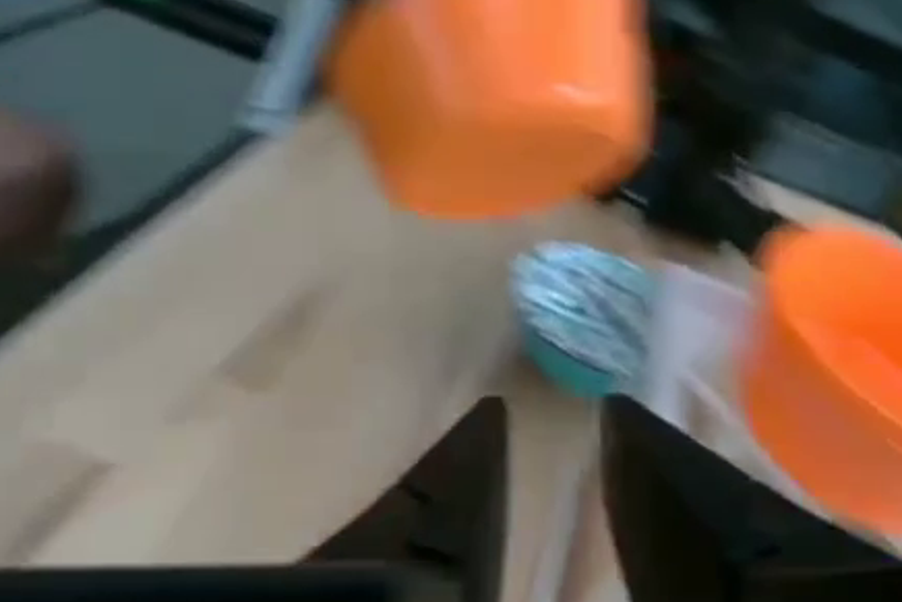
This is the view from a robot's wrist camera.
### For alignment with the orange bowl at (491, 61), would you move the gripper left or right?
Left.

### Is the plain orange-red mini bowl at (900, 369) leftwards compared to the claw? Write 1 for yes and 0 for no.
0

### Seen from my wrist camera, is the orange bowl at (491, 61) above or below my line, and how far? Round it.
2 inches up.

